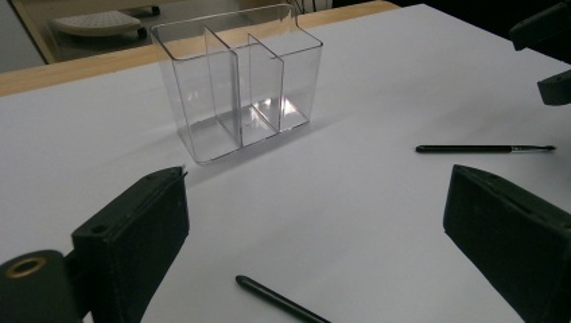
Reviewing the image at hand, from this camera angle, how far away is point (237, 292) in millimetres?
188

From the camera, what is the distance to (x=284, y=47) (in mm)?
286

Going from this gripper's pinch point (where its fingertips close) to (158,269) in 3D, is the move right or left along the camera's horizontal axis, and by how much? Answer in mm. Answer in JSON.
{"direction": "left", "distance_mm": 43}

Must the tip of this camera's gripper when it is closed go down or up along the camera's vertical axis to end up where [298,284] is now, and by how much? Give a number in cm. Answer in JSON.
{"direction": "down", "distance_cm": 7.5}

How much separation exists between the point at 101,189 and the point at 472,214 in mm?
255

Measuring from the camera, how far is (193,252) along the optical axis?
0.672 ft

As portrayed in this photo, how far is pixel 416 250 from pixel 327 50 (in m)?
0.316

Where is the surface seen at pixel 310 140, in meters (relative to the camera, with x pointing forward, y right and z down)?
(0.292, 0.024, -0.020)

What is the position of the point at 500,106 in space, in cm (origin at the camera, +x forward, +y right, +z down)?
(35.7, 26.4, -6.7)

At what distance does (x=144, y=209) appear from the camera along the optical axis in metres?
0.070

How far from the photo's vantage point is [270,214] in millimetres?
230

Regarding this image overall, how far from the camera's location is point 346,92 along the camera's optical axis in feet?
1.173

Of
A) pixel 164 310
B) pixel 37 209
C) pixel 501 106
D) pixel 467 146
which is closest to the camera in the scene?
pixel 164 310

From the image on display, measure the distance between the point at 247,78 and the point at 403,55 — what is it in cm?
30.8

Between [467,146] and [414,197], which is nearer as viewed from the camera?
[414,197]

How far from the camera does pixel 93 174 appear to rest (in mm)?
247

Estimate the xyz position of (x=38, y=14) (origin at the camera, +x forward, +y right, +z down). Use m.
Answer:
(1.061, -0.904, -0.537)

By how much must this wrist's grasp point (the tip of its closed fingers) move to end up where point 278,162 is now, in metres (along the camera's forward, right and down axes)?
(0.156, -0.017, -0.006)

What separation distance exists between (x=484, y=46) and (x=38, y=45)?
1425mm

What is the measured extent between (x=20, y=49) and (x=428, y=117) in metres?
1.396

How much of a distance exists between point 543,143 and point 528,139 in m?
0.014

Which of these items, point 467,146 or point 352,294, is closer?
point 352,294

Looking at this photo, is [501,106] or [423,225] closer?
[423,225]

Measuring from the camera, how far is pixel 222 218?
225 millimetres

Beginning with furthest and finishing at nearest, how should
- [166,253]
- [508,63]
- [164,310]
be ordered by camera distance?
[508,63] → [164,310] → [166,253]

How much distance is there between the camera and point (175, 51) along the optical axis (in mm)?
229

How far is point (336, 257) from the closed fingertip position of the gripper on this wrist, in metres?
0.117
